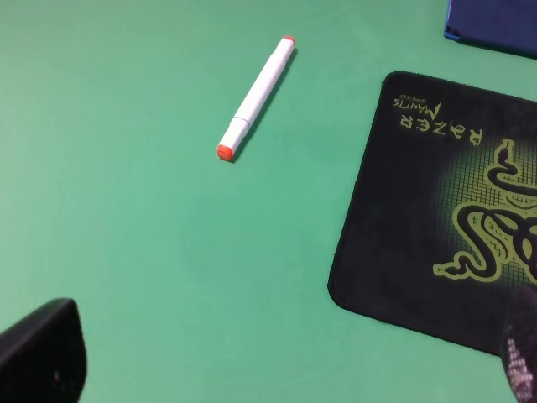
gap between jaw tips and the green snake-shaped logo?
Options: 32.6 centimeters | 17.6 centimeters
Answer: 32.6 centimeters
